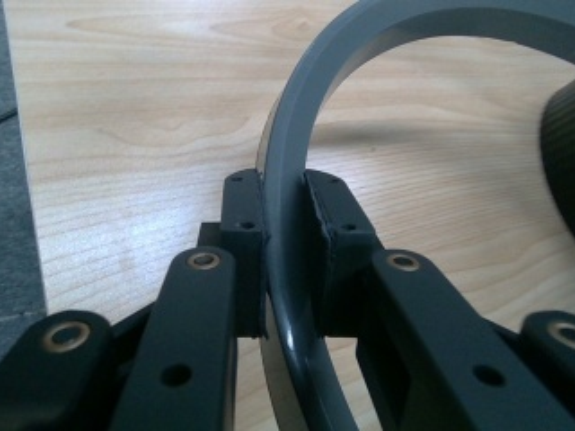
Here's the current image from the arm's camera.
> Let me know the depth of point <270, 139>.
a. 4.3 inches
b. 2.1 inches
a. 4.3 inches
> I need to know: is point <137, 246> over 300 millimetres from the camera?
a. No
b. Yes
a. No
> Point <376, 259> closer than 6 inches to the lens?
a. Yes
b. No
a. Yes
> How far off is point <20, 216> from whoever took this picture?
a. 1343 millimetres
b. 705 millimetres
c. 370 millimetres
b. 705 millimetres
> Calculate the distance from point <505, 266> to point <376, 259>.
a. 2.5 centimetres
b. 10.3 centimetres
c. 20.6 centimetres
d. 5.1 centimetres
c. 20.6 centimetres
